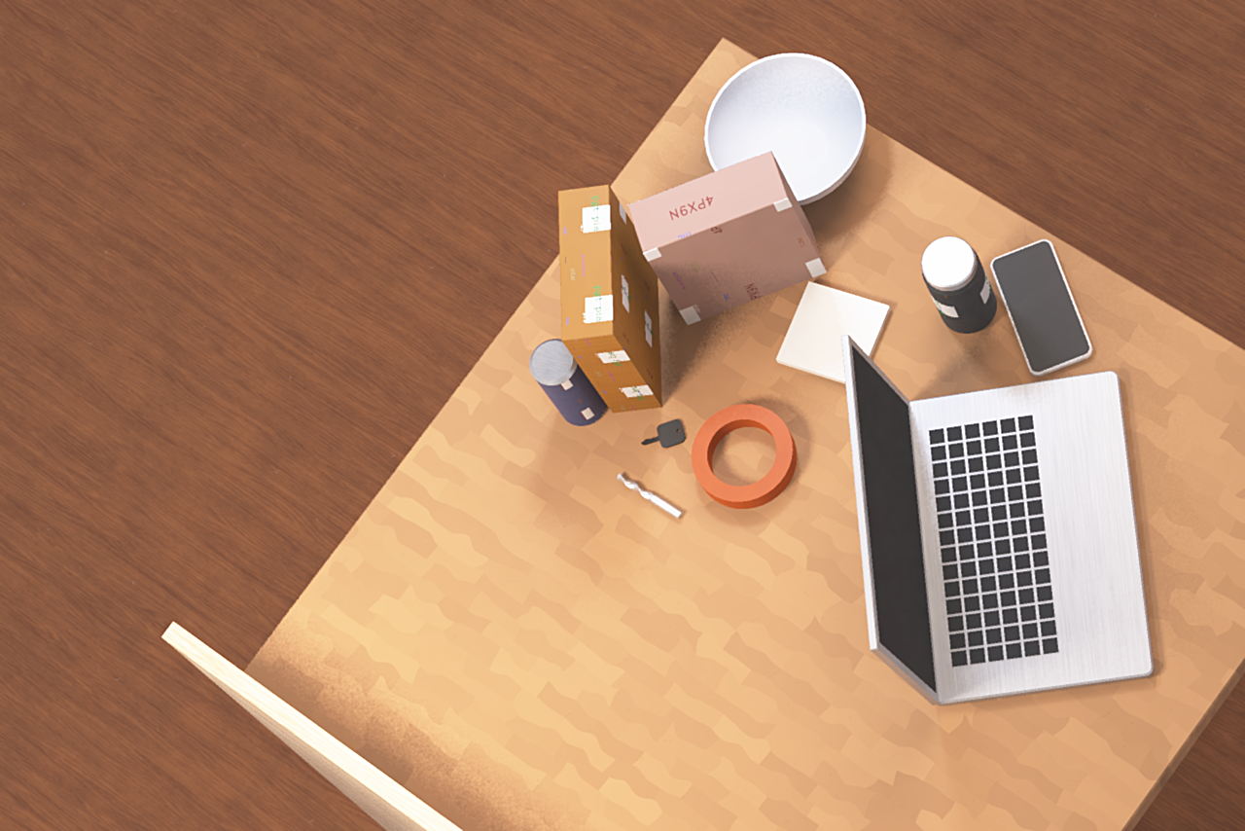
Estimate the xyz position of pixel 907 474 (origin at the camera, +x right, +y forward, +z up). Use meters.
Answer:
(0.298, 4.241, -0.061)

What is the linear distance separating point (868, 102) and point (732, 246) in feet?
3.58

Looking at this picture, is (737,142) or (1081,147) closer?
(737,142)

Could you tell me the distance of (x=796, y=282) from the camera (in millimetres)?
4397

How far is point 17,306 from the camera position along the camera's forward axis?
5.53 metres

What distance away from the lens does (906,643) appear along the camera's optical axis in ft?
13.47

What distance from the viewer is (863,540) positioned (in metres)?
4.05

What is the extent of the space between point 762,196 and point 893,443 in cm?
29.0

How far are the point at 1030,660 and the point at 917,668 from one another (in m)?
0.13

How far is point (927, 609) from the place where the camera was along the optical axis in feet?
13.81

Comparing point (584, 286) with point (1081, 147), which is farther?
point (1081, 147)

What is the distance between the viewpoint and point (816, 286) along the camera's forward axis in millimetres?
4384

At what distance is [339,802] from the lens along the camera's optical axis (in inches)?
203.20

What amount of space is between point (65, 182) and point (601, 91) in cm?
76.1

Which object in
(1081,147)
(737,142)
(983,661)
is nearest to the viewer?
(983,661)

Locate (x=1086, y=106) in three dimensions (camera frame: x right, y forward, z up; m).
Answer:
(0.599, 5.244, 0.399)

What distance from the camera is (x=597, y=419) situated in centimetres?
439.7
